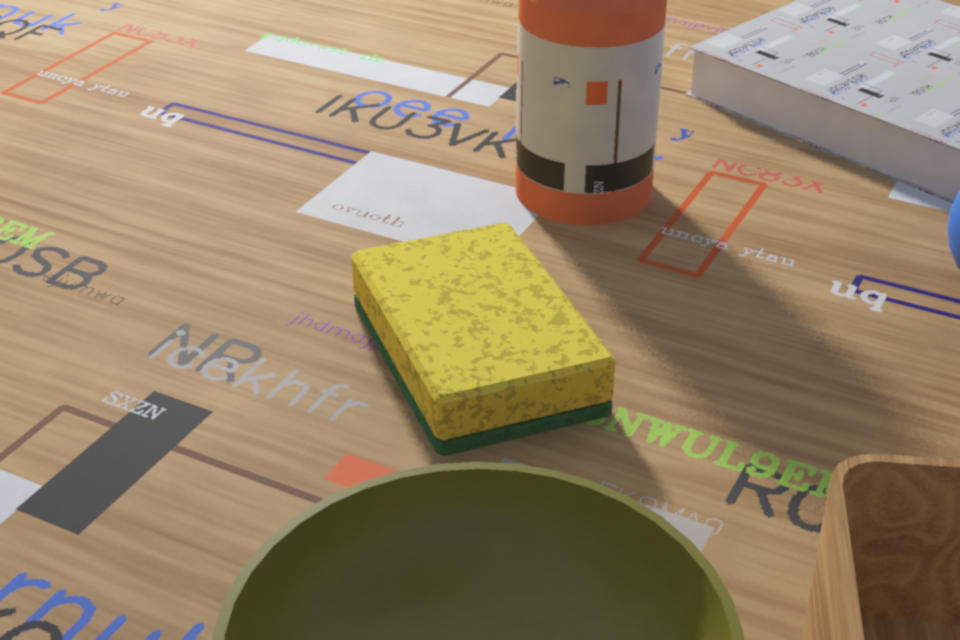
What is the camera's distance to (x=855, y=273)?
565 millimetres

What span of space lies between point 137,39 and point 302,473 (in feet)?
1.227

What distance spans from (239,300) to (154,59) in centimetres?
23.7

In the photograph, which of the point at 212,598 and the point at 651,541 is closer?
the point at 651,541

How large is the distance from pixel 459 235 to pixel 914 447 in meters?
0.182

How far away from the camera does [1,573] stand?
0.427 metres

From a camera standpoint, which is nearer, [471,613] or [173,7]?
[471,613]

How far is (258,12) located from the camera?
78.7cm

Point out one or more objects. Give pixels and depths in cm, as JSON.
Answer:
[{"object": "sponge", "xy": [481, 338], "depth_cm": 48.5}]

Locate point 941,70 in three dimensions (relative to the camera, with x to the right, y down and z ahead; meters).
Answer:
(0.215, -0.116, 0.663)

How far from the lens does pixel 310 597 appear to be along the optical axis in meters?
0.391

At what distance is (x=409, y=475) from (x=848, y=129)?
1.067 feet

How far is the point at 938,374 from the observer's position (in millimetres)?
510

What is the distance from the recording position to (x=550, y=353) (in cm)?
47.8

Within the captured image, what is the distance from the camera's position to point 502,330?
0.489 m

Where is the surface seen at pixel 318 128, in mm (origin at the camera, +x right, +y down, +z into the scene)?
(-76, -90, 670)

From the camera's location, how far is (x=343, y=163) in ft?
2.104

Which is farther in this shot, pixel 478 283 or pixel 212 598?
pixel 478 283
